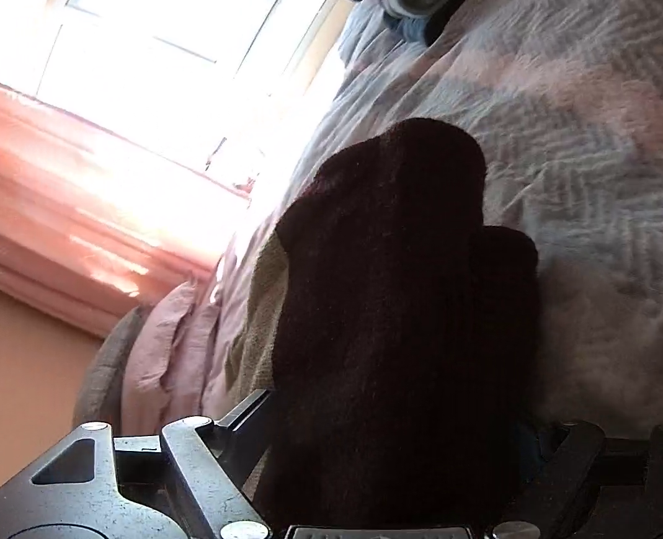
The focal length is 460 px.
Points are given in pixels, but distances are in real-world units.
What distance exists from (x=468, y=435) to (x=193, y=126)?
8.517ft

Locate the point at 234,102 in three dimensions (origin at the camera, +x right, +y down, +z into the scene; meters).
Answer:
(-0.556, -0.937, 2.490)

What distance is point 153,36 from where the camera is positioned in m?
2.215

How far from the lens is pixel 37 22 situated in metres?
2.053

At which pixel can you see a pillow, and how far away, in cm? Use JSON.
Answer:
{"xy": [164, 350], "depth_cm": 96.9}

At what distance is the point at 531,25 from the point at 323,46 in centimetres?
244.8

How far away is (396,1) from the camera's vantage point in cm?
37.7

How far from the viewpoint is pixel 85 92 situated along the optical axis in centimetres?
225.8

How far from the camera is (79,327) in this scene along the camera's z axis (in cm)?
210.4

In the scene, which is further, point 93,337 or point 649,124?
point 93,337

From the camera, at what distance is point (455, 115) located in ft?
0.855

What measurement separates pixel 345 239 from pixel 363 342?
0.034 m

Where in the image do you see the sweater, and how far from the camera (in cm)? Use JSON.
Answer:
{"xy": [400, 331], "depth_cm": 10.4}

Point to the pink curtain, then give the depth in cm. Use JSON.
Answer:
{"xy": [40, 207], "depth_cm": 174.0}

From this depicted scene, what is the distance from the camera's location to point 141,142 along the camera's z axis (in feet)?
5.582

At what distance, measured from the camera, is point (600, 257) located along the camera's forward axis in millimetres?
121

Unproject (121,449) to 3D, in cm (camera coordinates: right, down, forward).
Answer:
(-4.3, 3.5, 8.2)

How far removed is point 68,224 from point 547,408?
2.068 m

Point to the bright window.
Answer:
(164, 21)

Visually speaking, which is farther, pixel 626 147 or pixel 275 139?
pixel 275 139

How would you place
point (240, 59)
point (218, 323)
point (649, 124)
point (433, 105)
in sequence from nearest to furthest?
1. point (649, 124)
2. point (433, 105)
3. point (218, 323)
4. point (240, 59)
